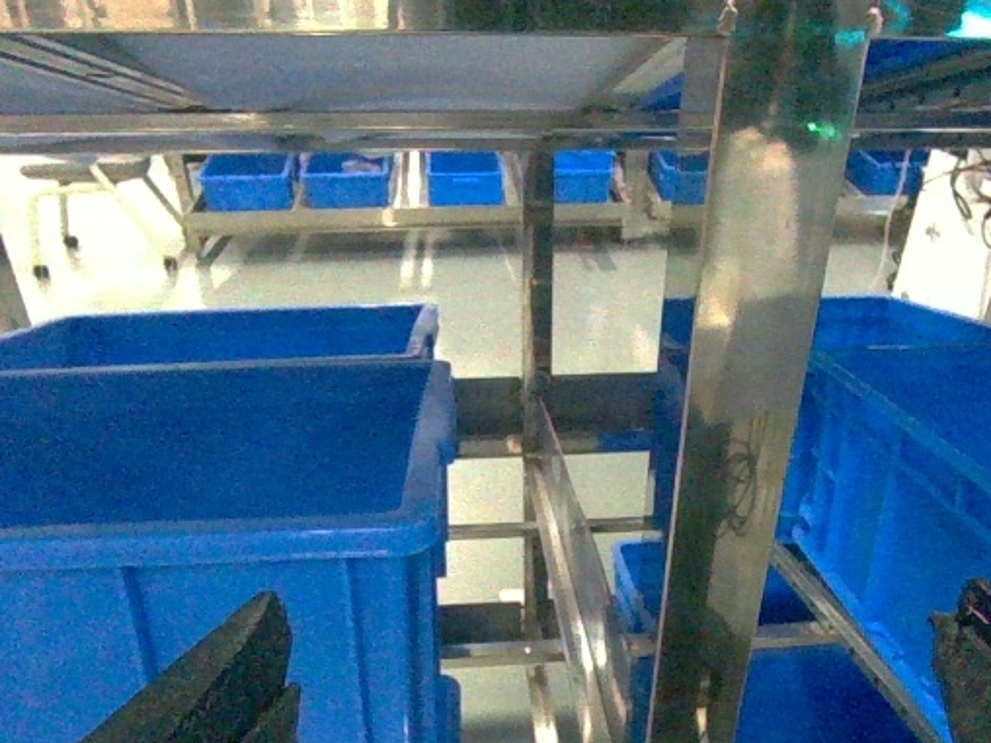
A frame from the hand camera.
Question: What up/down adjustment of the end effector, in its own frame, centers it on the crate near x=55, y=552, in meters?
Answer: 0.143 down

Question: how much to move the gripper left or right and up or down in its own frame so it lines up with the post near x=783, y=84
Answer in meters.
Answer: 0.050 to the right, 0.048 up

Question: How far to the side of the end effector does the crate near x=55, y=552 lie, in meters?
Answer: 0.222 to the left

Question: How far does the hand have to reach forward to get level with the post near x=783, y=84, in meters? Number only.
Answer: 0.141

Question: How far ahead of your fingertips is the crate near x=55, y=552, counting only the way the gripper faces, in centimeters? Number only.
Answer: 19.5

